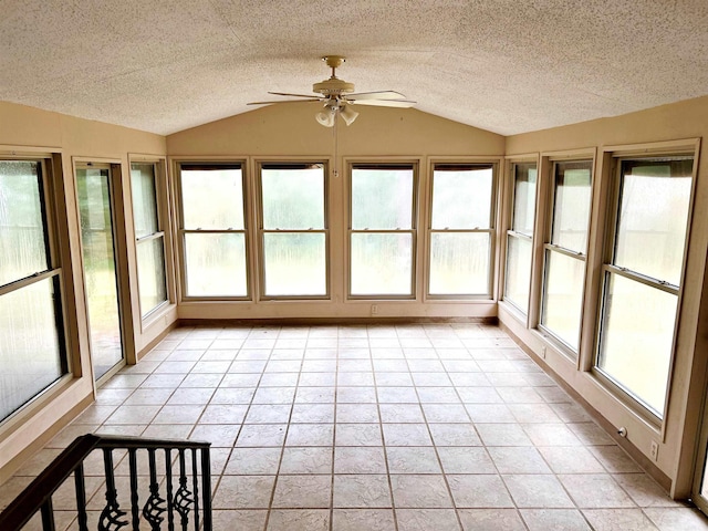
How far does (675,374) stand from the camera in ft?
9.34

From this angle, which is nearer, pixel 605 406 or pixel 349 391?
pixel 605 406

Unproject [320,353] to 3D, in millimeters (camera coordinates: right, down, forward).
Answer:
(-367, 956, 5227)

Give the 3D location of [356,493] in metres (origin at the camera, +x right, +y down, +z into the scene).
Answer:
(0.02, 1.40, 2.95)

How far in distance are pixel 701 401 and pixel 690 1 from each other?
2109 millimetres

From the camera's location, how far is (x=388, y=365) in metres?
4.91

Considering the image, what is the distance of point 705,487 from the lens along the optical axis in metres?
2.73

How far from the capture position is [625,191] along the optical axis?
11.6ft

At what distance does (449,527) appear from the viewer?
2676 mm

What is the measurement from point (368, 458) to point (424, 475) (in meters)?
0.40

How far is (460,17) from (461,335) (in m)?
4.13

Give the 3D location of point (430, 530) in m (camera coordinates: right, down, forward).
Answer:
(0.42, 1.46, 2.65)

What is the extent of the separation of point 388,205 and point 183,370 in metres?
3.08

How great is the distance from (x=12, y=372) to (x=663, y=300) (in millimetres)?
4310

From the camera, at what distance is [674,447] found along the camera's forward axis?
2.83 meters

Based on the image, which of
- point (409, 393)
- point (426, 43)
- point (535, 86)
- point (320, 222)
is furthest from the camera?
point (320, 222)

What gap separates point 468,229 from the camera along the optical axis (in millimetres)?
6129

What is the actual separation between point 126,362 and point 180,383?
0.82m

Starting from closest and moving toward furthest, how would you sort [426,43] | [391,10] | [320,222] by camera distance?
1. [391,10]
2. [426,43]
3. [320,222]

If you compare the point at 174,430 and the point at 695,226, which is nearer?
the point at 695,226

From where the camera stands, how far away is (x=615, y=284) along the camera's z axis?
365 centimetres

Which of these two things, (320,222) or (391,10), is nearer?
(391,10)

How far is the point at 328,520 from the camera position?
2721 millimetres
